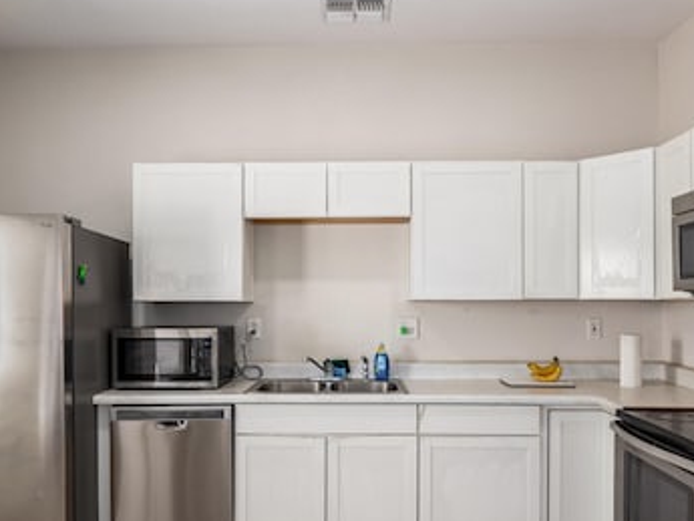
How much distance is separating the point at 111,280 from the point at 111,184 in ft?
2.56

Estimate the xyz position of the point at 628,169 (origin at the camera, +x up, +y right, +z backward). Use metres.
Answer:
(0.44, 1.38, -3.41)

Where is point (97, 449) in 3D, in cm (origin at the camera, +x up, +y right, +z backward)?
(-91, -120, -329)

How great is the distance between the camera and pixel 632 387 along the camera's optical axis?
138 inches

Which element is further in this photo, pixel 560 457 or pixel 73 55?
pixel 73 55

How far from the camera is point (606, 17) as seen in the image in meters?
3.65

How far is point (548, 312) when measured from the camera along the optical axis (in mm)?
3931

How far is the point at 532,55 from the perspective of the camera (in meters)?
4.01

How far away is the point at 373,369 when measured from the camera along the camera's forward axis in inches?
151

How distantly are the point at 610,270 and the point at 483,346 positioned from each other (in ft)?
2.78

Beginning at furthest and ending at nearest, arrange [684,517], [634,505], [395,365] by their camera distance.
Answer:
[395,365] > [634,505] > [684,517]

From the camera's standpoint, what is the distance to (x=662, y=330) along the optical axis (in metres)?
3.89

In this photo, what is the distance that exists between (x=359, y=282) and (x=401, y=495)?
1237 millimetres

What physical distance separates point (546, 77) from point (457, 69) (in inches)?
19.9

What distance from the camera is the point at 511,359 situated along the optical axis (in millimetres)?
3939

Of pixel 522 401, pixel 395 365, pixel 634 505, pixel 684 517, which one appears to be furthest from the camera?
pixel 395 365

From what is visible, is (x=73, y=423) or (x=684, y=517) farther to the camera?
(x=73, y=423)

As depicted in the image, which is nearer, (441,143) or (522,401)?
(522,401)

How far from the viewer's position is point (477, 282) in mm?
3610

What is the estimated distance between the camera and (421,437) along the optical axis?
330 centimetres

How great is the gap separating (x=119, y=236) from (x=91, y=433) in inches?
49.9

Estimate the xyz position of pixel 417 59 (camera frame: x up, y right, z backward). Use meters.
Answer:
(1.14, 0.40, -4.02)

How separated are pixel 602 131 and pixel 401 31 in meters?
1.28
